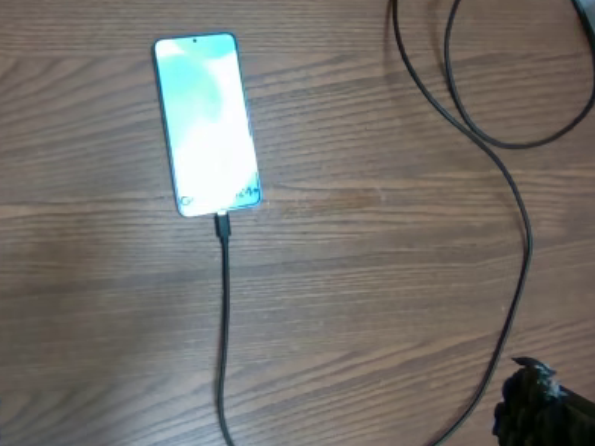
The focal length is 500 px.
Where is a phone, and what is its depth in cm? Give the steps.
Position in the image: (197, 60)
Edge pixels: (193, 35), (221, 210)
Apparent span = sqrt((221 - 193)^2 + (210 - 35)^2) = 177 px
Real span: about 15.6 cm
Depth = focal length * real span / apparent span = 500 * 15.6 / 177 = 44.1 cm
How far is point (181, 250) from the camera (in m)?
0.443
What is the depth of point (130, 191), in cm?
43.5
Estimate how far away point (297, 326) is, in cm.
46.3
